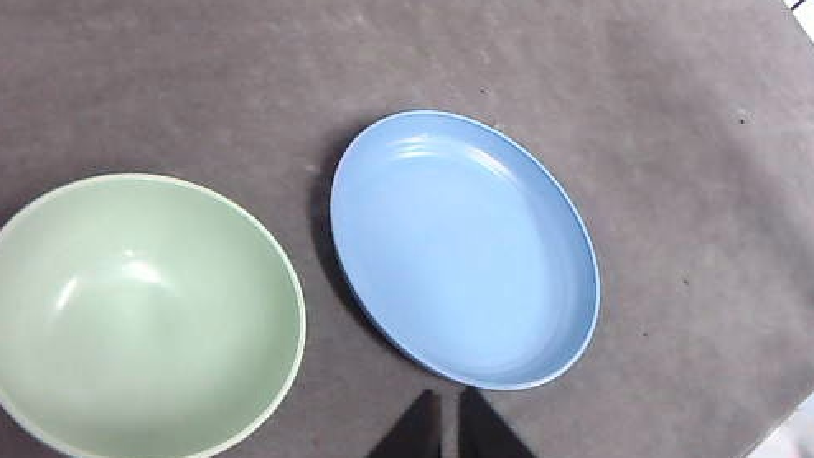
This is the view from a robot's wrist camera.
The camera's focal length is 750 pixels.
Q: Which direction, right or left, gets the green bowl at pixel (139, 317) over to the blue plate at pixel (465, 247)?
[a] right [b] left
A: [a]
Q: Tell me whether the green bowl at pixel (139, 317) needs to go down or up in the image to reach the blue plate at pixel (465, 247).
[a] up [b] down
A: [a]
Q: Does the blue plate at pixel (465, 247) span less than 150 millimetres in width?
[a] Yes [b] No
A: [b]
